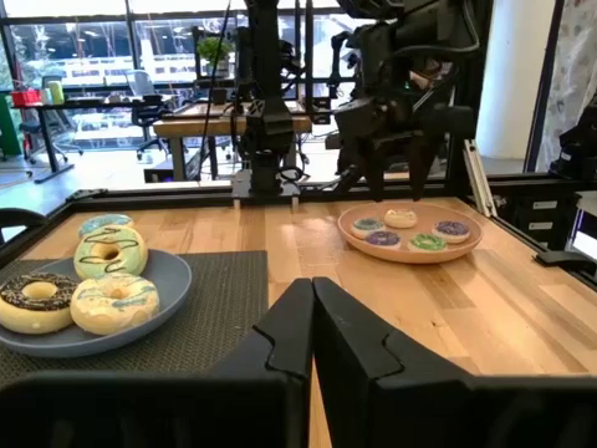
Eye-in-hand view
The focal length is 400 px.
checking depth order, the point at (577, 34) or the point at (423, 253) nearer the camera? the point at (423, 253)
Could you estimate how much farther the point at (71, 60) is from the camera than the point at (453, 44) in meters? 3.51 m
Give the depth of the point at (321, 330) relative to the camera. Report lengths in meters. 0.09 m
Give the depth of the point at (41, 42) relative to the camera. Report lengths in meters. 3.88 m
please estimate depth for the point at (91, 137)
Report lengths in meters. 4.22 m
